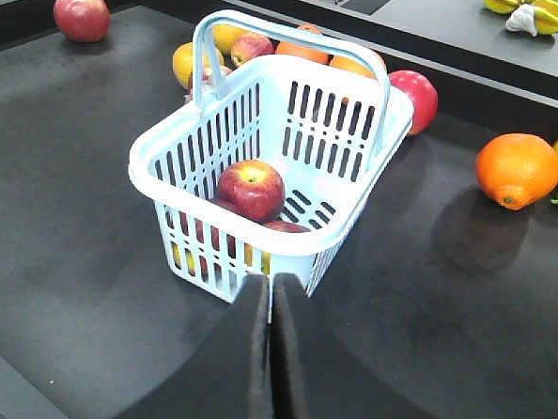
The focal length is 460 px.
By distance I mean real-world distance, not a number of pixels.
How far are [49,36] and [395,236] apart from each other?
0.754m

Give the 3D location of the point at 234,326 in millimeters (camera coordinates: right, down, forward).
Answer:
(-8, 22, 88)

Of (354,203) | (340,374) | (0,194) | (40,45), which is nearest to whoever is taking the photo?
(340,374)

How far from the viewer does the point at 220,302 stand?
18.35 inches

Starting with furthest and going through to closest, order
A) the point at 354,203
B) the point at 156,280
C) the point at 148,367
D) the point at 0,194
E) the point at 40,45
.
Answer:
1. the point at 40,45
2. the point at 0,194
3. the point at 156,280
4. the point at 148,367
5. the point at 354,203

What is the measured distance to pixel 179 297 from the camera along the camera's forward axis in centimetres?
46.8

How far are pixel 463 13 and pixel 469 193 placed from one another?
68.1cm

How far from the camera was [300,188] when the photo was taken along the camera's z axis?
0.601 m

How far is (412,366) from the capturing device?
436mm

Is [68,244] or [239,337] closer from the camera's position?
[239,337]

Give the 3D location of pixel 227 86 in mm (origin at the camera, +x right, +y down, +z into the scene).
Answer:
(-54, -132, 491)

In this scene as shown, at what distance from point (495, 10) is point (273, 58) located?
33.09 inches

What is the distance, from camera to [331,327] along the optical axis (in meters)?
0.459

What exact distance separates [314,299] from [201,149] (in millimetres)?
197

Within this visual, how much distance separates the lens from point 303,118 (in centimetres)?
57.2

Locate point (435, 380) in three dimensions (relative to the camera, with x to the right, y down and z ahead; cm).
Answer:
(14.2, 15.5, 42.7)

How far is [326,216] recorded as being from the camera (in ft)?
1.862

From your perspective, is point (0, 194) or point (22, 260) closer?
point (22, 260)

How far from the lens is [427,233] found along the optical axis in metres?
0.567

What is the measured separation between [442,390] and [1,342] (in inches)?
15.66

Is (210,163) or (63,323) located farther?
(210,163)

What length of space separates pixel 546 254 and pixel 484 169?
0.405 ft

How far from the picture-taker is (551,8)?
3.281ft
